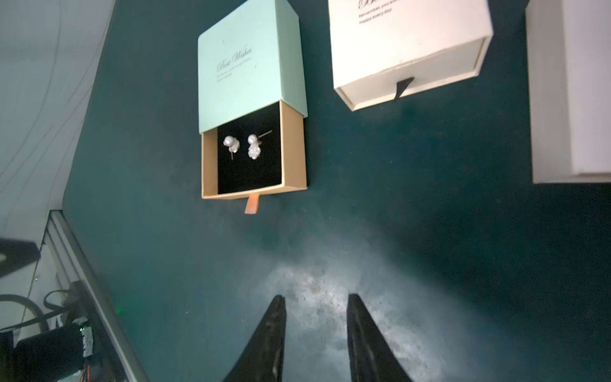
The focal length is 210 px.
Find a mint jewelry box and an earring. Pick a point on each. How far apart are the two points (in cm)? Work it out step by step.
Mint jewelry box: at (251, 84), depth ≈ 16.8 cm
Earring: at (230, 142), depth ≈ 18.3 cm
Offset across the image ≈ 4.5 cm
Depth offset = 18.3 - 16.8 = 1.5 cm
Straight-line distance = sqrt(offset across the image^2 + depth offset^2) = sqrt(4.5^2 + 1.5^2) = 4.7 cm
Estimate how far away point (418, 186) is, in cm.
14.2
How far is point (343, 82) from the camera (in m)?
0.13
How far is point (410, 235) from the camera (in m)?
0.14
